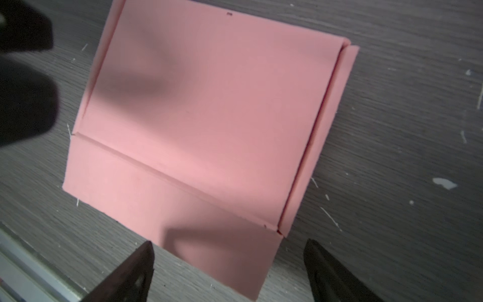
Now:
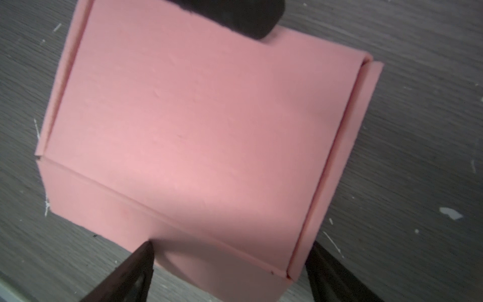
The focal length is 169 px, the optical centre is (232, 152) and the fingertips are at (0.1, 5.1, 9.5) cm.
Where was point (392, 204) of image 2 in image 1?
[385, 178]
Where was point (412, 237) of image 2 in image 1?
[407, 208]
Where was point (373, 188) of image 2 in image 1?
[365, 164]
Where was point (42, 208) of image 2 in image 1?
[74, 199]
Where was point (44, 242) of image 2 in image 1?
[76, 229]
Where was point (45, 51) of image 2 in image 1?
[75, 68]
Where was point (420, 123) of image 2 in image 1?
[407, 100]
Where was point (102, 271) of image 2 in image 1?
[125, 253]
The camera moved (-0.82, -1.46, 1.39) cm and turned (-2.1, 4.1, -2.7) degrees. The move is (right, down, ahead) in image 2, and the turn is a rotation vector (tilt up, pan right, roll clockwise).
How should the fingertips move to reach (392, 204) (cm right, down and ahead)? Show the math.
Same point in image 1: (385, 178)
Lens distortion: small
Without the rotation = (385, 178) rotated by (2.1, -4.1, 2.7) degrees = (362, 177)
Disparity in x = 362 - 392 = -30 px
Pixels from centre = 362 - 232 = 130 px
Depth = (focal length × move right - pixels from centre × move ahead) / disparity = (169 × (-0.82) - 130 × 1.39) / (-30) = (-138.58 - 180.7) / (-30) = -319.28 / (-30) = 10.6 cm
Right of the camera ≈ 10.1 cm
Down from the camera ≈ 3.1 cm
Offset = (right, down, depth) - fingertips = (10.1, 3.1, 10.6) - (0.1, 5.1, 9.5) = (10.0, -2.0, 1.1) cm
Would the fingertips close on that exact spot? no
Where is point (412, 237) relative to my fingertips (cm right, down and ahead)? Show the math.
Same point in image 1: (407, 208)
Lens distortion: small
Without the rotation = (407, 208) rotated by (2.1, -4.1, 2.7) degrees = (379, 205)
Disparity in x = 379 - 412 = -33 px
Pixels from centre = 379 - 232 = 147 px
Depth = (focal length × move right - pixels from centre × move ahead) / disparity = (169 × (-0.82) - 147 × 1.39) / (-33) = (-138.58 - 204.33) / (-33) = -342.91 / (-33) = 10.4 cm
Right of the camera ≈ 11.1 cm
Down from the camera ≈ 4.9 cm
Offset = (right, down, depth) - fingertips = (11.1, 4.9, 10.4) - (0.1, 5.1, 9.5) = (11.0, -0.2, 0.9) cm
Would the fingertips close on that exact spot? no
